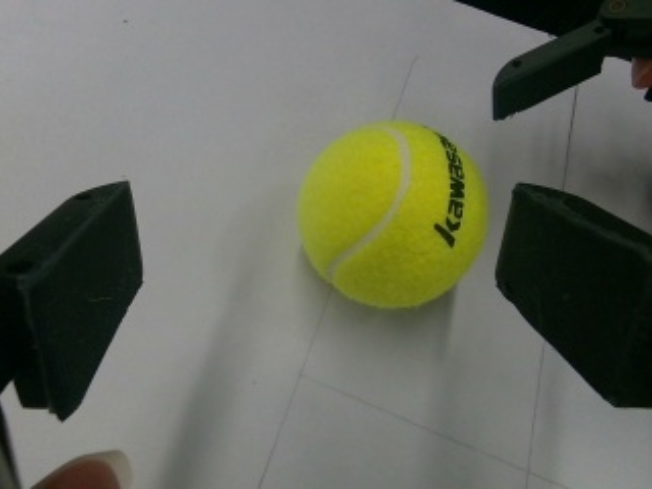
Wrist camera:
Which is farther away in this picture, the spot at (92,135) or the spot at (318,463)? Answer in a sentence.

Looking at the spot at (92,135) and the spot at (318,463), the one further back is the spot at (92,135).

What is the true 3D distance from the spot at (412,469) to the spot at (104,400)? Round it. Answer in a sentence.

The spot at (412,469) and the spot at (104,400) are 11 cm apart.

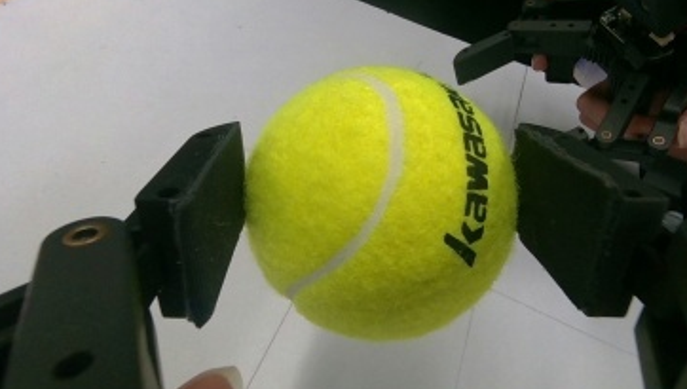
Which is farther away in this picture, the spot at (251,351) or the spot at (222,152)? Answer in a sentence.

Looking at the spot at (251,351) and the spot at (222,152), the one further back is the spot at (251,351).

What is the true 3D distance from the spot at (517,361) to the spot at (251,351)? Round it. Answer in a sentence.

The spot at (517,361) and the spot at (251,351) are 14 cm apart.

